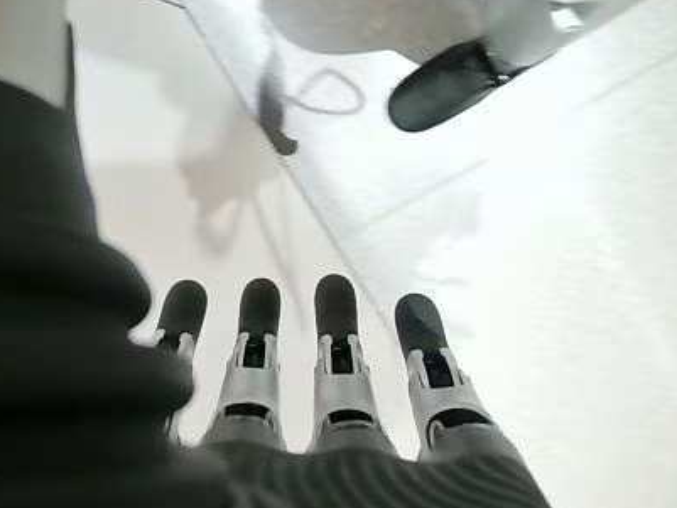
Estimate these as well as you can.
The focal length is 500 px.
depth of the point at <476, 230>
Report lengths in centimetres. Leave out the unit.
57.9
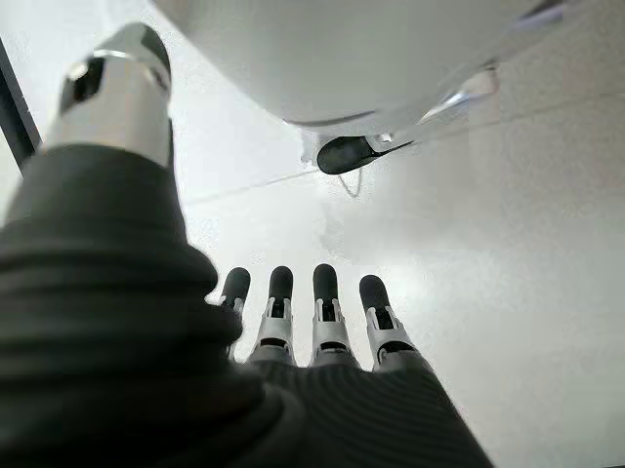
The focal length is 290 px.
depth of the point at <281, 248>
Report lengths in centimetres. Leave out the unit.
60.9
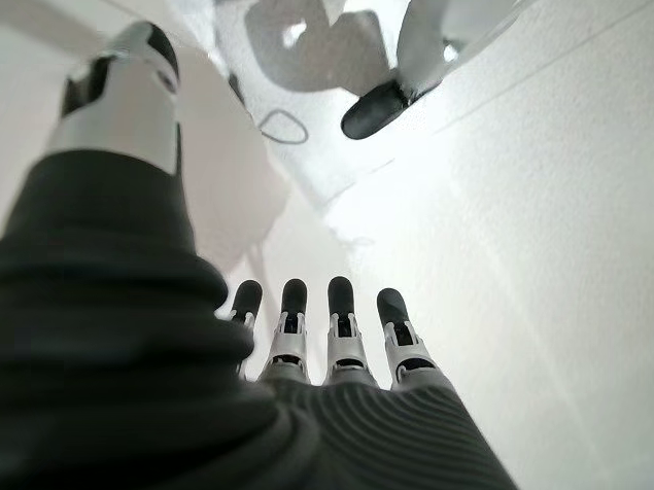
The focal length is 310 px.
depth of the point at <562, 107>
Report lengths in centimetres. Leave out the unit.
54.7
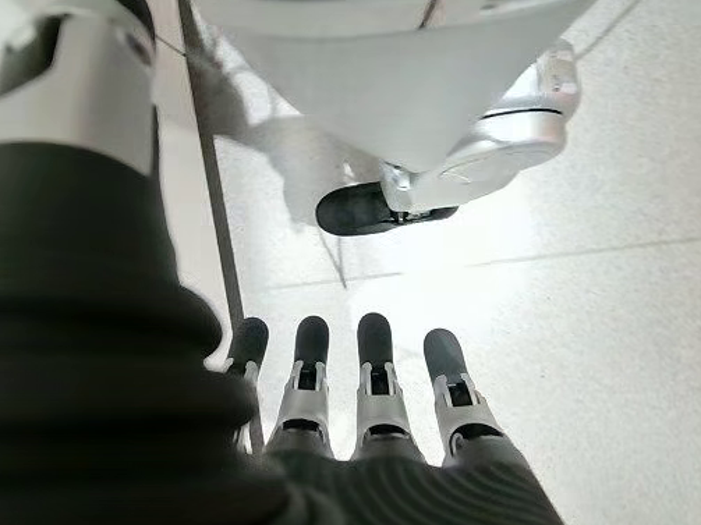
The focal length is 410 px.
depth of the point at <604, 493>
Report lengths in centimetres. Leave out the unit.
55.4
